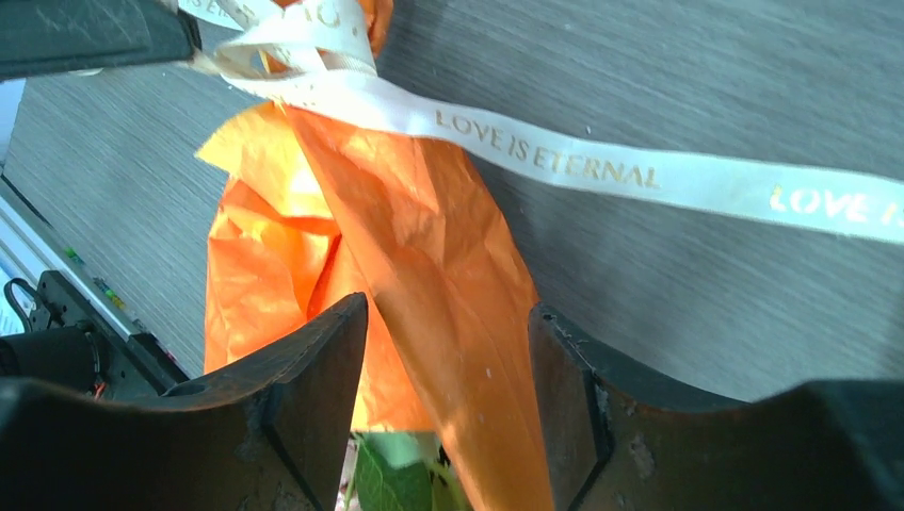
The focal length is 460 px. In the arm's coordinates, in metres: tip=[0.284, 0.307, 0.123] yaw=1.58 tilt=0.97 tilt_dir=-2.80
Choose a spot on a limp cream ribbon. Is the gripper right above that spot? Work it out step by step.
Limp cream ribbon: pixel (845, 202)
Spot straight below the gripper: (483, 301)
Offset right in the image ~ 0.132 m
Offset up in the image ~ 0.041 m
Image right, in the arm's axes = (cos(yaw), sin(yaw)) = (cos(1.58), sin(1.58)) = (-0.009, 1.000)
Image up, in the arm's axes = (-sin(yaw), cos(yaw)) = (-1.000, -0.009)
Move = offset right * image right + offset up * image up = 0.132 * (-0.009, 1.000) + 0.041 * (-1.000, -0.009) = (-0.042, 0.132) m
Goal = tip + move = (0.284, 0.307) + (-0.042, 0.132) = (0.242, 0.439) m
Distance to move = sqrt((-0.042)**2 + 0.132**2) = 0.139 m
Lined up (within 0.02 m)? 0.139 >= 0.02, so no
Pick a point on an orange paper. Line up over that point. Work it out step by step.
Orange paper: pixel (359, 212)
Spot straight below the gripper: (483, 301)
Offset right in the image ~ -0.038 m
Offset up in the image ~ 0.033 m
Image right, in the arm's axes = (cos(yaw), sin(yaw)) = (cos(1.58), sin(1.58)) = (-0.009, 1.000)
Image up, in the arm's axes = (-sin(yaw), cos(yaw)) = (-1.000, -0.009)
Move = offset right * image right + offset up * image up = -0.038 * (-0.009, 1.000) + 0.033 * (-1.000, -0.009) = (-0.033, -0.038) m
Goal = tip + move = (0.284, 0.307) + (-0.033, -0.038) = (0.251, 0.269) m
Distance to move = sqrt((-0.033)**2 + (-0.038)**2) = 0.050 m
Lined up before the move (within 0.02 m)? 0.050 >= 0.02, so no
